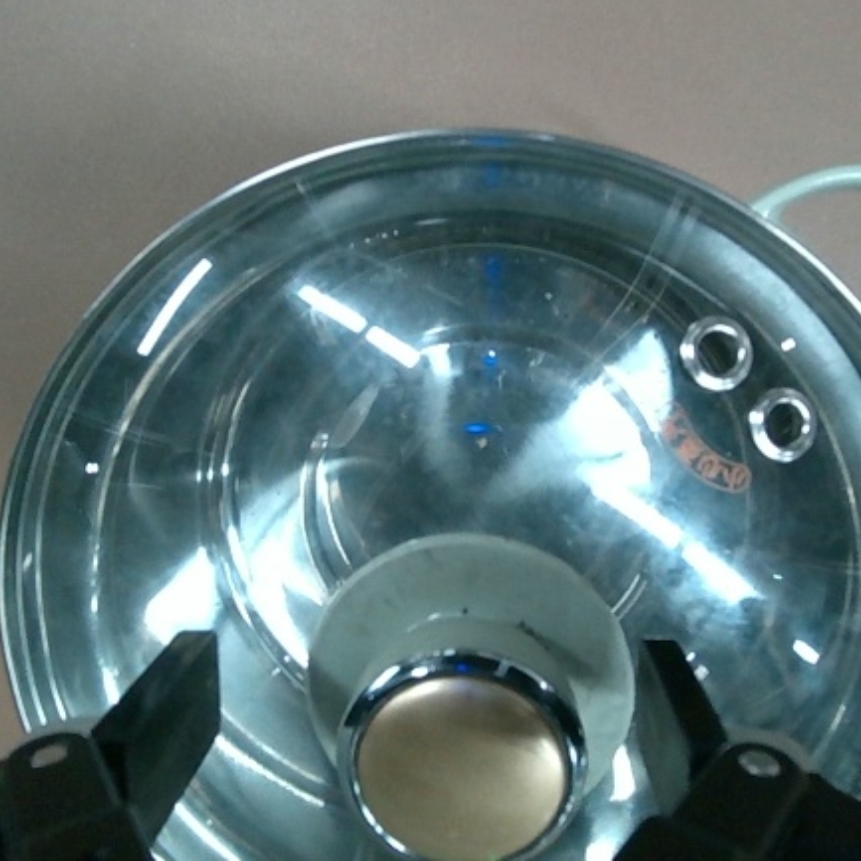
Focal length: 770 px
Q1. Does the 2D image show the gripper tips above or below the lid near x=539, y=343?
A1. below

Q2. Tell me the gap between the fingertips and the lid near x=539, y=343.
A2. 5.4 in

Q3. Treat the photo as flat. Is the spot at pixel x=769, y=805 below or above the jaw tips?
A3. below

